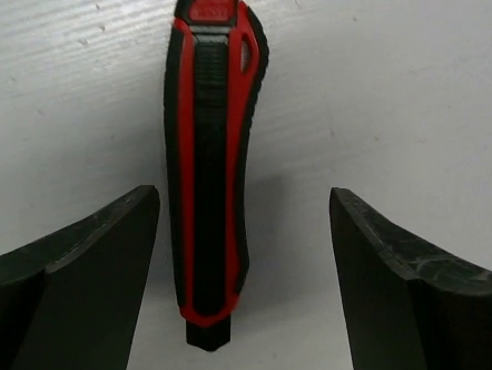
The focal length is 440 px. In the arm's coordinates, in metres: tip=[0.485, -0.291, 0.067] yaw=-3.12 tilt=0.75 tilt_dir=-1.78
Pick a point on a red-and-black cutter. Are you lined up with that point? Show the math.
Red-and-black cutter: pixel (213, 167)
Spot straight below the gripper: (230, 179)
Offset right in the picture ≈ -0.007 m
Offset up in the picture ≈ 0.005 m
Picture right, in the arm's axes = (cos(yaw), sin(yaw)) = (cos(-3.12), sin(-3.12)) = (-1.000, -0.022)
Picture up, in the arm's axes = (-sin(yaw), cos(yaw)) = (0.022, -1.000)
Move = offset right · picture right + offset up · picture up = -0.007 · (-1.000, -0.022) + 0.005 · (0.022, -1.000) = (0.007, -0.005) m
Target = tip + move = (0.485, -0.291) + (0.007, -0.005) = (0.492, -0.296) m
Length of the move = √(0.007² + (-0.005)²) = 0.009 m
Lined up (within 0.02 m)? 0.009 < 0.02, so yes
